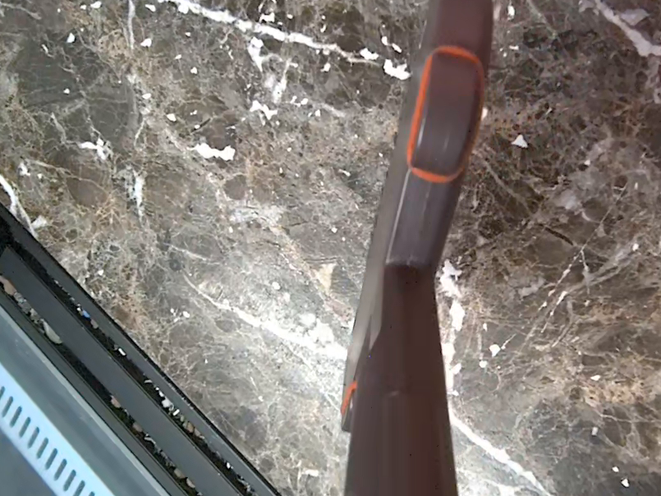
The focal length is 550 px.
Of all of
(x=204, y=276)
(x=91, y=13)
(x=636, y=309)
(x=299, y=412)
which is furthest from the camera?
(x=91, y=13)

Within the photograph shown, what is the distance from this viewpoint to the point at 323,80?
0.360 metres

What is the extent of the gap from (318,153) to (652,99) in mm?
196

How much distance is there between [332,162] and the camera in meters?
0.355

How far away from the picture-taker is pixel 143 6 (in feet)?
1.384

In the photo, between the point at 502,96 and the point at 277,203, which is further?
the point at 277,203

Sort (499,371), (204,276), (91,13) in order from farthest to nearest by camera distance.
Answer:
(91,13)
(204,276)
(499,371)

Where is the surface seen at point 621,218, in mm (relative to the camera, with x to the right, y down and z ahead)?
(157, -14, 282)

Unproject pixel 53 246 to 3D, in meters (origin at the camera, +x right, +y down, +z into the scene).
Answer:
(-0.204, 0.001, 0.448)

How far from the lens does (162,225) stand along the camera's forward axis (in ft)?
1.335

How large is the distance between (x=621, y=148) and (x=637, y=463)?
15.8 cm

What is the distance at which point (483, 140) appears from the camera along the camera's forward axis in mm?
315

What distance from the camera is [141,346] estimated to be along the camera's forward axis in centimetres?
41.0

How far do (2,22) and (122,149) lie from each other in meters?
0.154

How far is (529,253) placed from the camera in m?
0.301

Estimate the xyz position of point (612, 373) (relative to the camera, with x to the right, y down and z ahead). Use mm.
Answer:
(153, 64, 279)

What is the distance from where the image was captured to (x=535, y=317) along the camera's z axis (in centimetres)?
29.8

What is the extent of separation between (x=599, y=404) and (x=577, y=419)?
0.014 m

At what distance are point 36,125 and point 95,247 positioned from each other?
10.5 cm

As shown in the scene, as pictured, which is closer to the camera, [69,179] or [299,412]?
[299,412]

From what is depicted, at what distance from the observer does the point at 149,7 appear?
1.377 feet

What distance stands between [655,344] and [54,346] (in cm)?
41.6

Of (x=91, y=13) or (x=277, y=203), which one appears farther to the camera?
(x=91, y=13)
